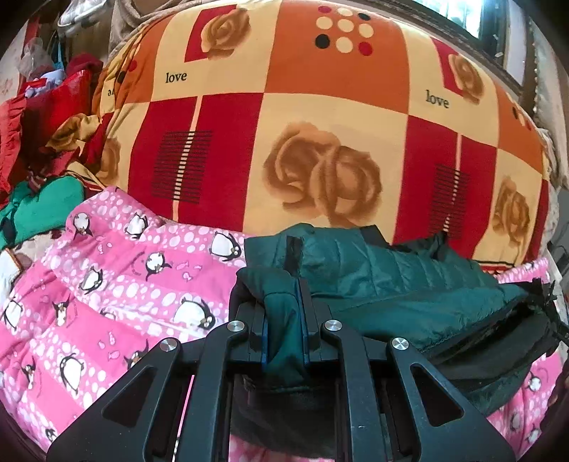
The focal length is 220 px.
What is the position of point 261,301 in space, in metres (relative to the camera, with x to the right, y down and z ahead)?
(-0.010, 0.032, 0.100)

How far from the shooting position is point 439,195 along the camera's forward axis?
1.082 feet

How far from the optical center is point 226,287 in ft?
0.936

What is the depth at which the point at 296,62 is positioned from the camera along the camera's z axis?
0.982 ft

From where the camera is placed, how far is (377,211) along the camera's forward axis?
1.140ft

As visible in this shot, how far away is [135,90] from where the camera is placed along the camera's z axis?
13.26 inches

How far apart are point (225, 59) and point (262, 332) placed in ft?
1.455

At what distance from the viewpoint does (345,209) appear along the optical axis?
1.152 ft

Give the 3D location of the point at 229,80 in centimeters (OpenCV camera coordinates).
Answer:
(-9.7, -28.3, 32.7)

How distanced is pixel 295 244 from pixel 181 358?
0.200 meters

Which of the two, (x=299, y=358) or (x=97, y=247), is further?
(x=97, y=247)

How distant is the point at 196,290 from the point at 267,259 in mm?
102

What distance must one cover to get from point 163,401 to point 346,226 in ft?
1.144

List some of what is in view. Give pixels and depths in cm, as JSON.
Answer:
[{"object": "pink penguin blanket", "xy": [117, 284], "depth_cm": 24.6}]

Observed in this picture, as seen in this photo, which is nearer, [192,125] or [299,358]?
[299,358]

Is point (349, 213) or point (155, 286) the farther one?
point (349, 213)

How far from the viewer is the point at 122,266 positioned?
0.274 metres

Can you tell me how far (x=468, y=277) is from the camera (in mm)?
272
